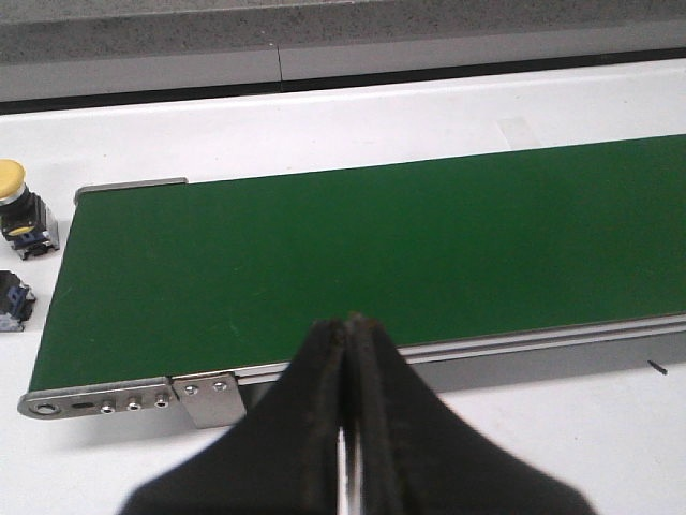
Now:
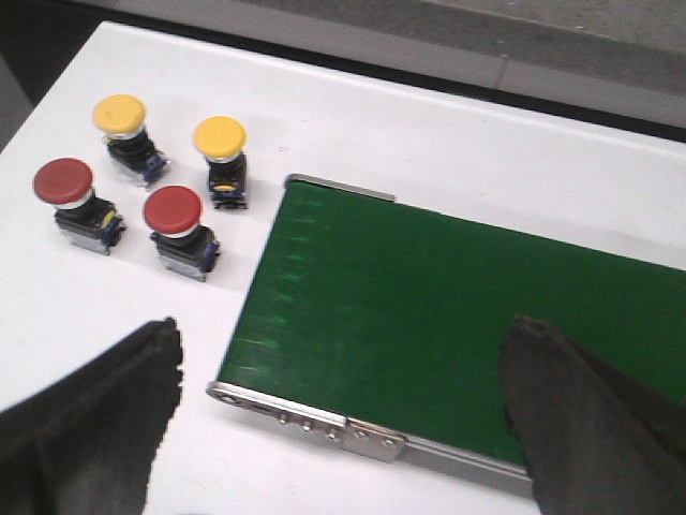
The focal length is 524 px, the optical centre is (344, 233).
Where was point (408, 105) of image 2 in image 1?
[206, 115]
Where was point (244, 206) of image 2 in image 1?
[54, 248]
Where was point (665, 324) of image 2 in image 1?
[448, 205]
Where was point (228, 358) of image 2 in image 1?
[38, 371]
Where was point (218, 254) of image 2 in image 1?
[32, 300]
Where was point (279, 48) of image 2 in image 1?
[68, 101]
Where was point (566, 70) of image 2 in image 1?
[329, 43]
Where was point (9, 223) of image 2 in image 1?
out of view
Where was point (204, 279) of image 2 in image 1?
[21, 328]
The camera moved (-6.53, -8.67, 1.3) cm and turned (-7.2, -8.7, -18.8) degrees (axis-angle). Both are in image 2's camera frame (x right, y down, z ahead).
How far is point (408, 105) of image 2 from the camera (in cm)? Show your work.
Match in image 1: (206, 115)
Lens distortion: small
Corrected for the turn = (206, 115) rotated by (7.2, 8.7, 18.8) degrees = (340, 21)
Parallax in y = 21 − 105 = -84 px
Pixels from centre = 21 − 233 = -212 px
Depth = (focal length × move down − pixels from centre × move ahead) / parallax = (524 × (-8.67) − (-212) × 1.3) / (-84) = (-4543.08 − (-275.6)) / (-84) = -4267.48 / (-84) = 50.8 cm
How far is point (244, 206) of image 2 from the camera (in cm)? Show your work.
Match in image 1: (54, 248)
Lens distortion: small
Corrected for the turn = (54, 248) rotated by (7.2, 8.7, 18.8) degrees = (166, 107)
Parallax in y = 107 − 206 = -99 px
Pixels from centre = 107 − 233 = -126 px
Depth = (focal length × move down − pixels from centre × move ahead) / parallax = (524 × (-8.67) − (-126) × 1.3) / (-99) = (-4543.08 − (-163.8)) / (-99) = -4379.28 / (-99) = 44.2 cm
